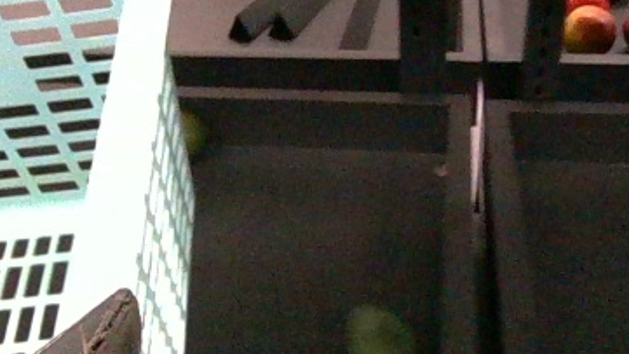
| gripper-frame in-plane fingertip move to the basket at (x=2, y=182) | 225 mm left, 144 mm down |
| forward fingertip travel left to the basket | 271 mm |
